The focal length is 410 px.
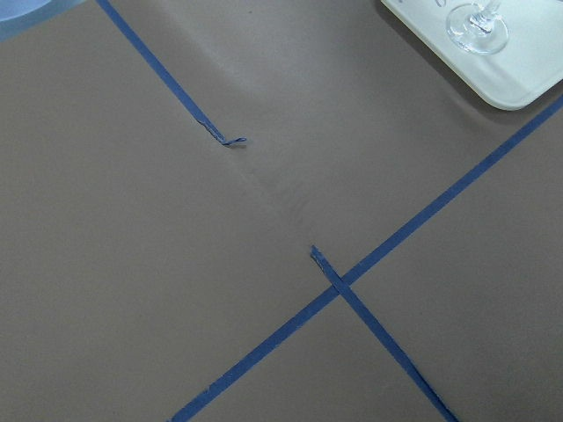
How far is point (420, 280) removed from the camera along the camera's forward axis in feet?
1.16

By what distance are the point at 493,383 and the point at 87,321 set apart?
33.0cm

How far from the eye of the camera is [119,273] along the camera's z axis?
34.3 centimetres

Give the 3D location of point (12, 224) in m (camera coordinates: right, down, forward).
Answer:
(-0.232, 0.010, 0.352)

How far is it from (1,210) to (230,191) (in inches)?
7.84

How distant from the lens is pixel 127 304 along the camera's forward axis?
0.33 metres

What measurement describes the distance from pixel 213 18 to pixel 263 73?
0.09 m

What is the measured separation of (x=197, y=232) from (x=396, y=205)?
182 mm

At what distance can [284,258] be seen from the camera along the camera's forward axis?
0.35 m

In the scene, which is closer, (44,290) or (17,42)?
(44,290)

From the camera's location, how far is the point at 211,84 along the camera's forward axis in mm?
412

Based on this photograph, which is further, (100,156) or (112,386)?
(100,156)

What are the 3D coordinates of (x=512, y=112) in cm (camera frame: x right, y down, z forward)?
(23.7, -10.3, 42.0)

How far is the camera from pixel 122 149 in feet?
1.25

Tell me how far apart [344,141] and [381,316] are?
16.8cm

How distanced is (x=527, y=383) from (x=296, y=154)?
0.28 m

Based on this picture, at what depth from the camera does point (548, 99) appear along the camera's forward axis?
1.405ft

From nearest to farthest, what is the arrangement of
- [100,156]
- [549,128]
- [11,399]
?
[11,399] < [100,156] < [549,128]

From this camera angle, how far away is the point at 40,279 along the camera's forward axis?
0.34m

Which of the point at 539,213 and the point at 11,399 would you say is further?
the point at 539,213

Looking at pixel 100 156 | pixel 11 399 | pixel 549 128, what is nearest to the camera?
pixel 11 399

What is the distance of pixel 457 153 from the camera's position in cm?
40.0

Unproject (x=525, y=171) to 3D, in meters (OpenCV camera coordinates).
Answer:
(0.237, -0.040, 0.397)
